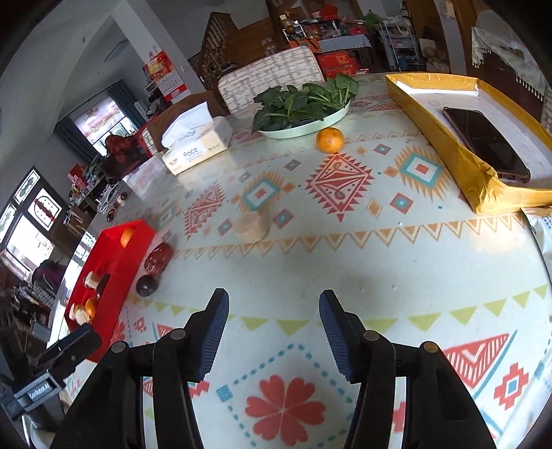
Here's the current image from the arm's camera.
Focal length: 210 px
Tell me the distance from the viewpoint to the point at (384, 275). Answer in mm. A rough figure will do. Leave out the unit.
134

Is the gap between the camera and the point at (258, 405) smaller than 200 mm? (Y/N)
Y.

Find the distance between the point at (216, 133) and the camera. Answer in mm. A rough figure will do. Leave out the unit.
351

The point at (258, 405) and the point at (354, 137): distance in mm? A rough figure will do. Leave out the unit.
304

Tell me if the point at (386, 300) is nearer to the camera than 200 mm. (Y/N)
Y.

